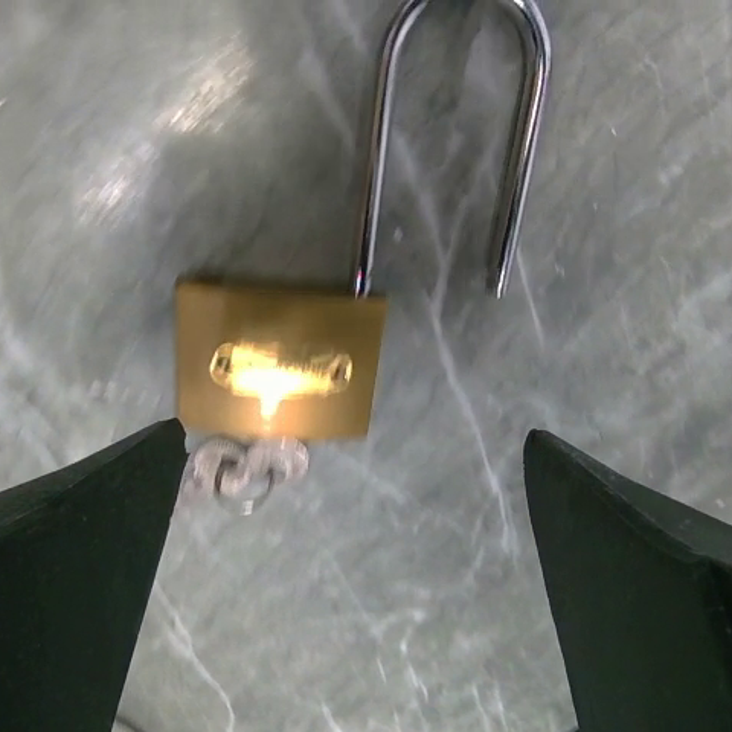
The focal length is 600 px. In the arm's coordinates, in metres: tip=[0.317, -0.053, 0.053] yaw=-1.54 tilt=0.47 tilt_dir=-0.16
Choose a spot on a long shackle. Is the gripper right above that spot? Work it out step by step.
Long shackle: pixel (378, 141)
Spot straight below the gripper: (349, 395)
Error right in the image ≈ 0.009 m
Error up in the image ≈ 0.069 m
Image right, in the arm's axes = (cos(yaw), sin(yaw)) = (cos(-1.54), sin(-1.54)) = (0.031, -1.000)
Image up, in the arm's axes = (-sin(yaw), cos(yaw)) = (1.000, 0.031)
Move = error right × image right + error up × image up = 0.009 × (0.031, -1.000) + 0.069 × (1.000, 0.031) = (0.069, -0.007) m
New position = tip + move = (0.317, -0.053) + (0.069, -0.007) = (0.386, -0.060) m
Length of the move = √(0.069² + (-0.007)²) = 0.069 m
Lined up (within 0.02 m)? 0.069 ≥ 0.02, so no
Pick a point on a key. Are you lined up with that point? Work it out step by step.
Key: pixel (247, 470)
Spot straight below the gripper: (349, 395)
Error right in the image ≈ -0.034 m
Error up in the image ≈ -0.034 m
Image right, in the arm's axes = (cos(yaw), sin(yaw)) = (cos(-1.54), sin(-1.54)) = (0.031, -1.000)
Image up, in the arm's axes = (-sin(yaw), cos(yaw)) = (1.000, 0.031)
Move = error right × image right + error up × image up = -0.034 × (0.031, -1.000) + (-0.034) × (1.000, 0.031) = (-0.035, 0.033) m
New position = tip + move = (0.317, -0.053) + (-0.035, 0.033) = (0.282, -0.020) m
Length of the move = √((-0.035)² + 0.033²) = 0.048 m
Lined up (within 0.02 m)? 0.048 ≥ 0.02, so no
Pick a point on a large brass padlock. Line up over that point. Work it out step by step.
Large brass padlock: pixel (281, 360)
Spot straight below the gripper: (349, 395)
Error right in the image ≈ -0.019 m
Error up in the image ≈ 0.013 m
Image right, in the arm's axes = (cos(yaw), sin(yaw)) = (cos(-1.54), sin(-1.54)) = (0.031, -1.000)
Image up, in the arm's axes = (-sin(yaw), cos(yaw)) = (1.000, 0.031)
Move = error right × image right + error up × image up = -0.019 × (0.031, -1.000) + 0.013 × (1.000, 0.031) = (0.012, 0.019) m
New position = tip + move = (0.317, -0.053) + (0.012, 0.019) = (0.329, -0.034) m
Length of the move = √(0.012² + 0.019²) = 0.022 m
Lined up before moving (within 0.02 m)? 0.022 ≥ 0.02, so no
